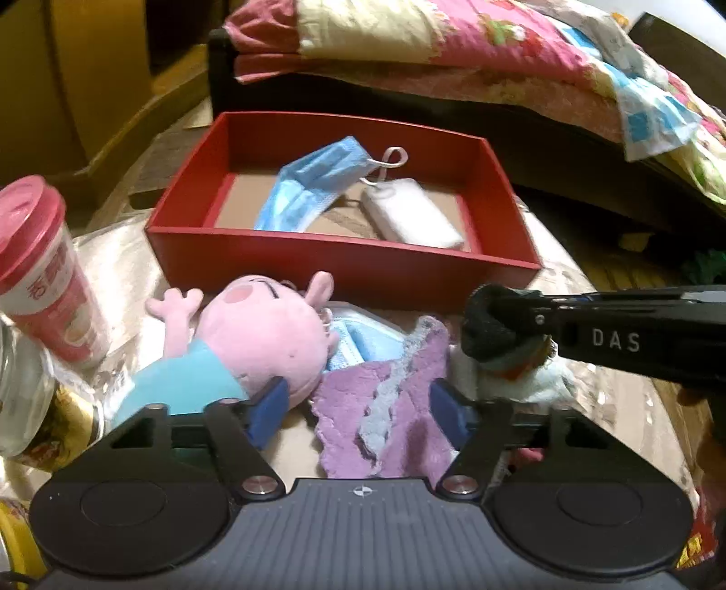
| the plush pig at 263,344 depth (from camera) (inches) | 6.1 |
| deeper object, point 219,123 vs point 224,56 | point 224,56 |
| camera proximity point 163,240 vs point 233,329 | point 233,329 |
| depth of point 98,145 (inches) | 20.2 |
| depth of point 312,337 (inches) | 6.7 |
